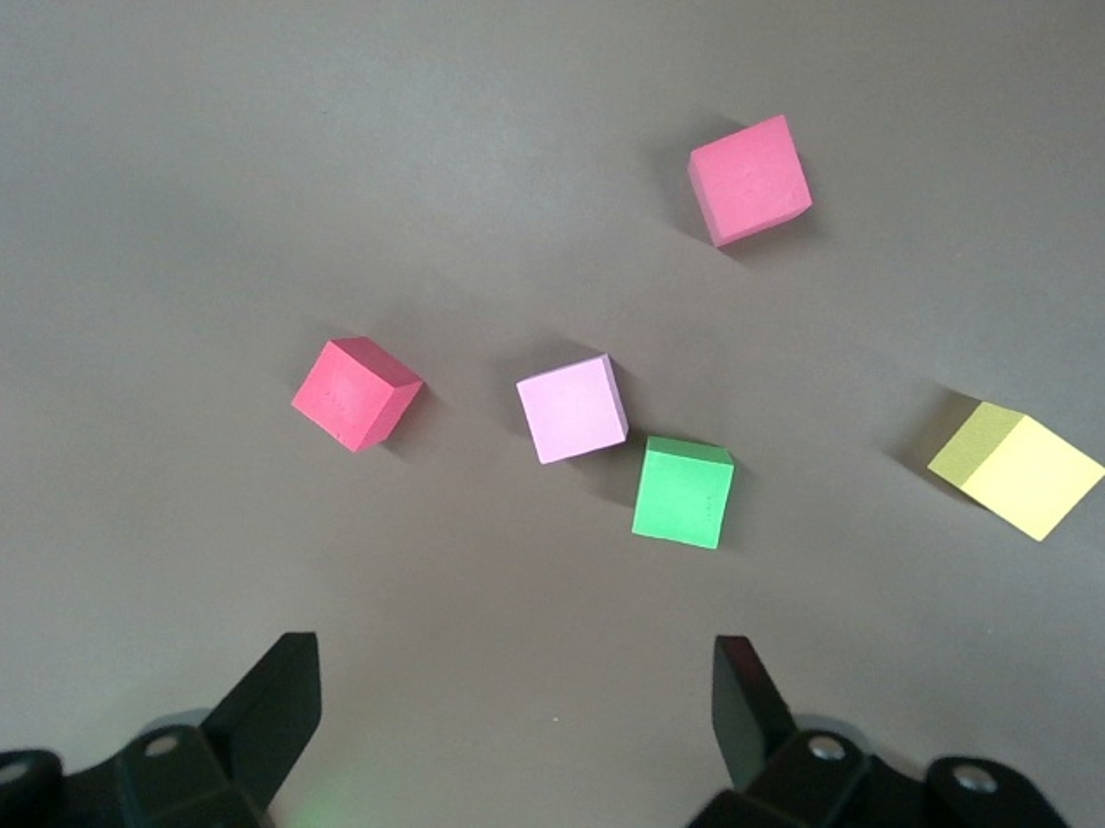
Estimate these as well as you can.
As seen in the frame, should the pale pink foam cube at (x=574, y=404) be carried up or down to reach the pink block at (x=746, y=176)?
up
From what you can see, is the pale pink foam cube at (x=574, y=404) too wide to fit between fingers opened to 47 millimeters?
Yep
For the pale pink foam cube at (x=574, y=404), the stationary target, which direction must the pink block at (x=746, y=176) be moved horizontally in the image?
left
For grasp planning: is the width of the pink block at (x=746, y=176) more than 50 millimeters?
Yep
